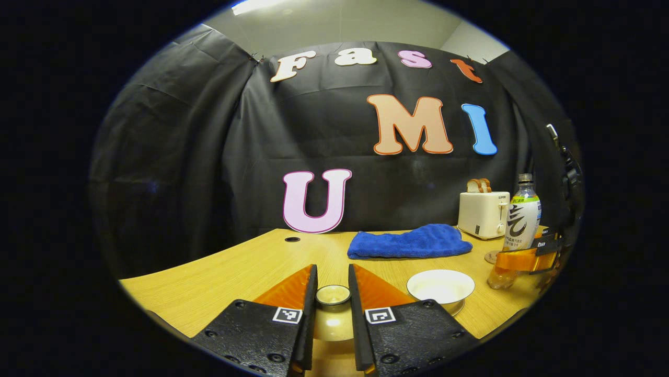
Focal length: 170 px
Depth check: is pixel (464, 134) in front of the blue towel @ (407, 242) from the camera's point of view? Return a boolean.
Answer:
false
Depth check: is pixel (399, 197) in front of the teacup lid @ (333, 309) from the camera's point of view? Return a boolean.
Answer:
false
How far away does pixel (419, 189) sit from the point where this was shot? (Unit: inches)
Answer:
24.5 inches.
So how far is the teacup lid @ (333, 309) from pixel (306, 95)? (Unit: inches)
Answer:
34.6 inches or so.
Say the depth of pixel (306, 95). (Unit: inches)
Answer:
It's 27.2 inches away.
What's the camera's distance to pixel (430, 170)? (Unit: inches)
Answer:
The depth is 24.0 inches.
